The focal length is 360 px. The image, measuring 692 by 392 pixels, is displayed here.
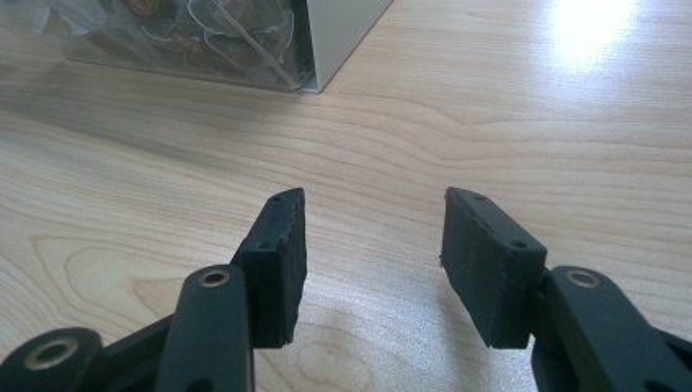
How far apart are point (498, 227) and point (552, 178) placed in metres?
0.084

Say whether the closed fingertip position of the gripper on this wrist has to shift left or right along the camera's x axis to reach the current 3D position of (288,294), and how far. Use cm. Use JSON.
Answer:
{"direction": "left", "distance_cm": 2.1}

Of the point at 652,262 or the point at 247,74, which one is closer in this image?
the point at 652,262

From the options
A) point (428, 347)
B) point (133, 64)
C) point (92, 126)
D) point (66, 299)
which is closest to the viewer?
point (428, 347)

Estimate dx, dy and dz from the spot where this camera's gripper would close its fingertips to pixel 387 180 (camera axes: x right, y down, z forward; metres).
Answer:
(0.010, -0.013, 0.044)

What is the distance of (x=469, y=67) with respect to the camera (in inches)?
7.75

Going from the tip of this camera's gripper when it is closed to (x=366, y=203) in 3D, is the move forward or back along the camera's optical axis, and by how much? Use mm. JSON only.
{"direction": "forward", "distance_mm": 38}

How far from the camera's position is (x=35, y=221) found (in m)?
0.179

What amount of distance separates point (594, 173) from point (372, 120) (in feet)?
0.327

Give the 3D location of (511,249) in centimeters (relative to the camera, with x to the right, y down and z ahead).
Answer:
(3.2, 1.0, 6.8)

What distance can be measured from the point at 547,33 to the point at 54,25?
326 mm

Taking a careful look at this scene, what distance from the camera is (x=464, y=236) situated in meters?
0.087

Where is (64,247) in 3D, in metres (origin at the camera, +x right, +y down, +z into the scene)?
(-0.131, 0.024, 0.164)

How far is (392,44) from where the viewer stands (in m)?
0.226

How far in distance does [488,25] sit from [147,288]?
235 mm

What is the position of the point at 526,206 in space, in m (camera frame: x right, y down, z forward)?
(0.070, 0.004, 0.136)

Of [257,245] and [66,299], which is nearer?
[257,245]

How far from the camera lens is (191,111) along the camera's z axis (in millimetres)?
218

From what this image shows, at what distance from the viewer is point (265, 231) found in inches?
3.07

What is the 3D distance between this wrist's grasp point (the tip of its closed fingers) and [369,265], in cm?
2.8

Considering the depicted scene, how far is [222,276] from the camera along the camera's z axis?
7.0 centimetres

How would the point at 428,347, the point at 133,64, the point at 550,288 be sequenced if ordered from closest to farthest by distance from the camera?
1. the point at 550,288
2. the point at 428,347
3. the point at 133,64

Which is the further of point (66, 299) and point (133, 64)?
point (133, 64)

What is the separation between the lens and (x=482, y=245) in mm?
78

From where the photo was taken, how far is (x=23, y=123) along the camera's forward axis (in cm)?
24.6

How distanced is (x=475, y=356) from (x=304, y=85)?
6.33 inches

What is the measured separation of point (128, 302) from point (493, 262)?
0.137m
